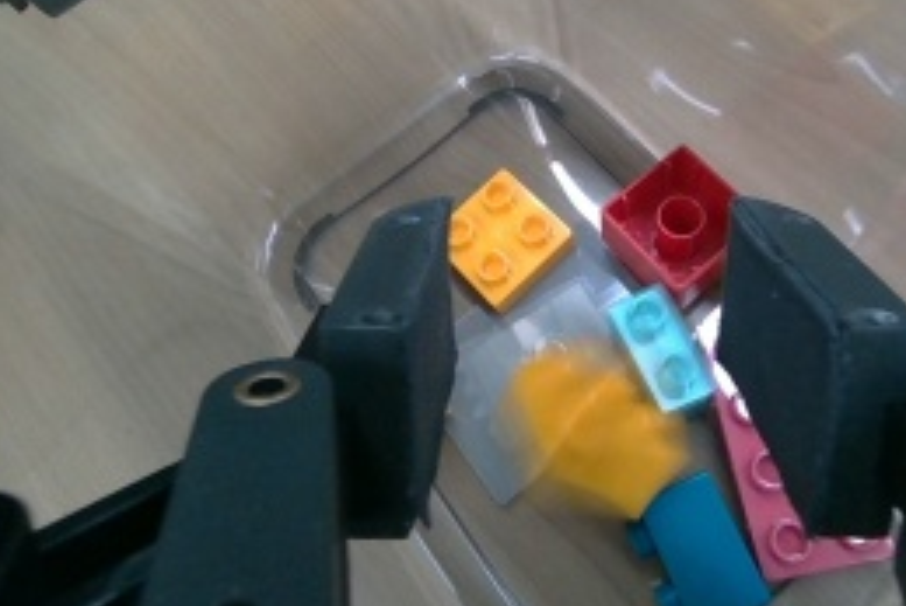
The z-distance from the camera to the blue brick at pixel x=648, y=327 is 198 millimetres.
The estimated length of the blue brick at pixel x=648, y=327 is 32 millimetres.
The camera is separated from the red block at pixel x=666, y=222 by 209 millimetres.
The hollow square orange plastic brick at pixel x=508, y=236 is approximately 32 millimetres in width.
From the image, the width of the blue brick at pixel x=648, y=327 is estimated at 15 millimetres.
